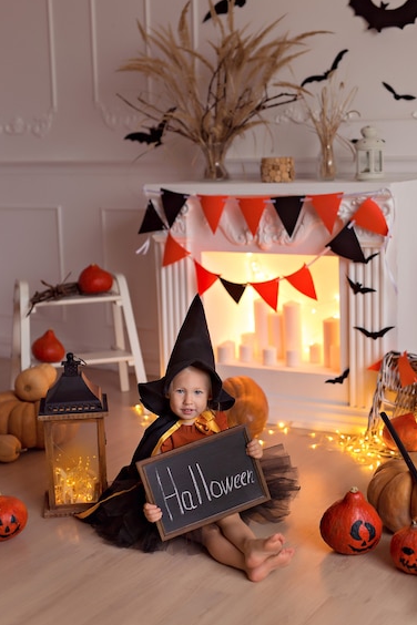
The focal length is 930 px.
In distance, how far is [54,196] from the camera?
492 cm

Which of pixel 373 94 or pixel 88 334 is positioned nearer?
pixel 373 94

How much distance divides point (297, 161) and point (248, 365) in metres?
0.92

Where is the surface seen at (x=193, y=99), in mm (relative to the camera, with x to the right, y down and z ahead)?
(-65, -923, 4043)

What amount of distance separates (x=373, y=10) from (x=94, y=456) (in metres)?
2.16

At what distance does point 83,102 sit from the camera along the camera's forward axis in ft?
15.3

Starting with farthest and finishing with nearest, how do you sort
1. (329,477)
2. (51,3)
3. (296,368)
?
(51,3)
(296,368)
(329,477)

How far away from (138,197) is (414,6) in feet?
5.27

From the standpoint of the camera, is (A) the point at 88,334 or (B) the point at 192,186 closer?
(B) the point at 192,186

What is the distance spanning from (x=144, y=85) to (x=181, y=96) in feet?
1.31

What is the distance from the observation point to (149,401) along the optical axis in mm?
2784

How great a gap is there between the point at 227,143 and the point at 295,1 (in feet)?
2.16

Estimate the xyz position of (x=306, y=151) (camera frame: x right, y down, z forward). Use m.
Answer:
(0.43, -0.70, 4.07)

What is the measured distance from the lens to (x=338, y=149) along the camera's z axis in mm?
3991

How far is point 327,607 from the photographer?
2.32 m

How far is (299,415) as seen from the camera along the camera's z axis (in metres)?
3.79

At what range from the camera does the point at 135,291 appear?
4.72m

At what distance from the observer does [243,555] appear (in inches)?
100

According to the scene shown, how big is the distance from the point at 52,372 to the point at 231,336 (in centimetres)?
85

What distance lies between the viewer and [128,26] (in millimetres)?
4443

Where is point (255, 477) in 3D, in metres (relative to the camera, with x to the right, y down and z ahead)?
(0.14, 0.49, 2.75)

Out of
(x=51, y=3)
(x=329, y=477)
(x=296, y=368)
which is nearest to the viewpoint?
(x=329, y=477)
